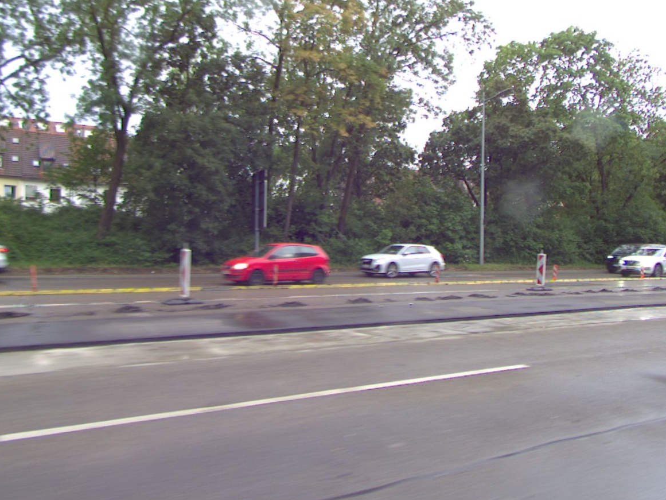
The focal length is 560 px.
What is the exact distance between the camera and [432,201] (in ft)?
112

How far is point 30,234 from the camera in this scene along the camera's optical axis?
23.2 meters

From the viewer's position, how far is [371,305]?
12.5m

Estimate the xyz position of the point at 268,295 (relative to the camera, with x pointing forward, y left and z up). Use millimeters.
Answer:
(14714, 1699, -1135)

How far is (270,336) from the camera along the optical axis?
898 centimetres

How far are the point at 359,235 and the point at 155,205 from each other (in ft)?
37.6

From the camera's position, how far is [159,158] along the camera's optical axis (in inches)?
907

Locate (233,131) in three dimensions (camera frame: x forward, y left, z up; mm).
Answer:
(25081, 4468, 5092)

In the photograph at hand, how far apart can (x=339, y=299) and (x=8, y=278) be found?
10991 millimetres

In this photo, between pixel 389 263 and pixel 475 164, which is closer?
pixel 389 263

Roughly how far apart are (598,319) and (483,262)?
71.4 ft

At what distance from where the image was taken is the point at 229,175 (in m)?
28.6

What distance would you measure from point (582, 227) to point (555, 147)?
33.2 feet

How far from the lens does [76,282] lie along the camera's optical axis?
16.8 m

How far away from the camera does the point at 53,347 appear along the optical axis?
7623mm

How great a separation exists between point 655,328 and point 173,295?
9910 millimetres

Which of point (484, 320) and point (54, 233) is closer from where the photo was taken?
point (484, 320)

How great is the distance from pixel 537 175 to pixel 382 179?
553 inches

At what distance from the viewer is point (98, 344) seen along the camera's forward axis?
7919mm

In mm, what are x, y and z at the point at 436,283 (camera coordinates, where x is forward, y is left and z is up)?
(19778, -3540, -1133)

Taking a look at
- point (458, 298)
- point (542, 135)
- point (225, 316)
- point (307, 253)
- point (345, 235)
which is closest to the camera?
point (225, 316)

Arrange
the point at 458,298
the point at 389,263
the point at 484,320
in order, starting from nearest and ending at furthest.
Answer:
the point at 484,320 → the point at 458,298 → the point at 389,263

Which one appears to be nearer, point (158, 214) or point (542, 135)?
point (158, 214)
